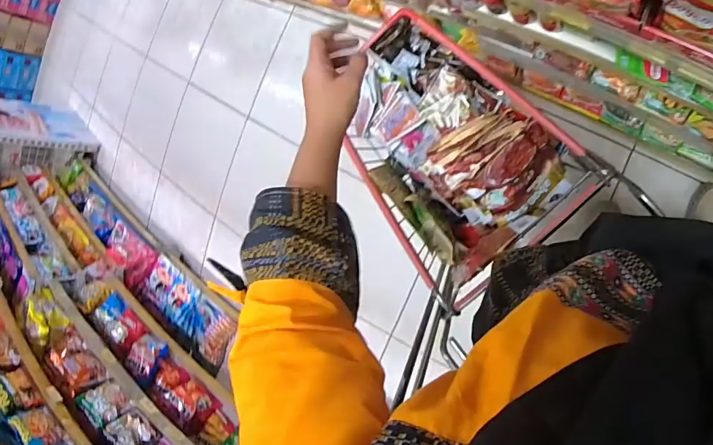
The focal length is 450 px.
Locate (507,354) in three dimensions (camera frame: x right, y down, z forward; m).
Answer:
(0.079, 0.075, 0.230)

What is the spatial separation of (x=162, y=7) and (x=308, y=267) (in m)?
2.195

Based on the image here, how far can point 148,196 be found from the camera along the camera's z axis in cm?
201.5

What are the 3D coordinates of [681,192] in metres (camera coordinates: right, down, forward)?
(0.860, -0.055, 0.969)

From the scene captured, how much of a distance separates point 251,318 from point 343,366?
9.3 cm

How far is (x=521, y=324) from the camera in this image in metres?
0.244

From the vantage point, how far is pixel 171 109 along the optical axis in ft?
6.175

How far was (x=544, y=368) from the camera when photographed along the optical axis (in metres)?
0.210

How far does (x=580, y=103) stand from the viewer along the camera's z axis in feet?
3.025

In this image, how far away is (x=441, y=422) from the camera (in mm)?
207

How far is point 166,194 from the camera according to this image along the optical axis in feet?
6.321

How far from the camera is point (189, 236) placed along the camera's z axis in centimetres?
178.8

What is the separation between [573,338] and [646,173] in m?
1.044

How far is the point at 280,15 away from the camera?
151.5 centimetres

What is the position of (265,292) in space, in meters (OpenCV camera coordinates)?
(-0.072, 0.055, 0.342)
